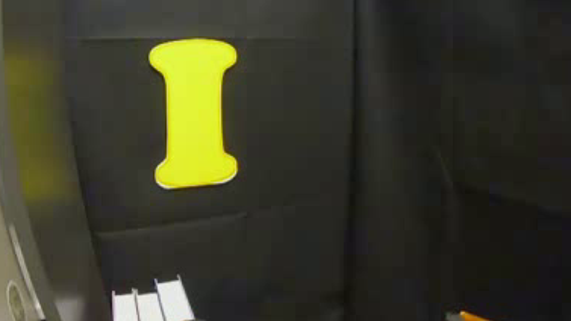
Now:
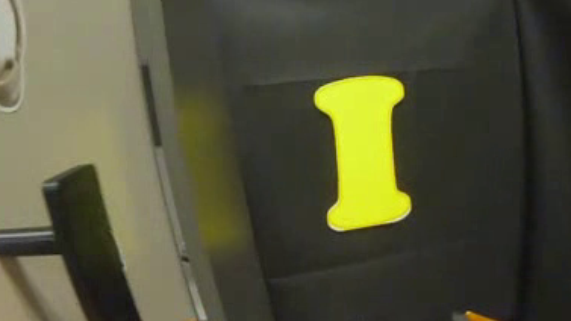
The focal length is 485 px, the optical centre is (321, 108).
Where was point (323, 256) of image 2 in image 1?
[151, 213]
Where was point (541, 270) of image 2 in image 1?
[365, 238]
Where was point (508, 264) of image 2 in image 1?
[335, 231]
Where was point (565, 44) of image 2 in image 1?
[397, 25]
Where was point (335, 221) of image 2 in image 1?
[163, 179]
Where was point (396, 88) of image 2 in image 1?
[229, 53]
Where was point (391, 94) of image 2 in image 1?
[224, 59]
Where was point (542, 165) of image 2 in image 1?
[367, 139]
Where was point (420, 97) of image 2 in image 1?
[252, 64]
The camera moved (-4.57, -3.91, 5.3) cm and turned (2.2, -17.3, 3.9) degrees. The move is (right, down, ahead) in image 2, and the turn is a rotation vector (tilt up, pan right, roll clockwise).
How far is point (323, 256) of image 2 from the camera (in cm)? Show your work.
In image 1: (151, 213)
Lens distortion: too large to triangulate
Depth ≈ 96.9 cm
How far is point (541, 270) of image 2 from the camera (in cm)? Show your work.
In image 1: (365, 238)
Lens distortion: too large to triangulate
Depth ≈ 101.7 cm
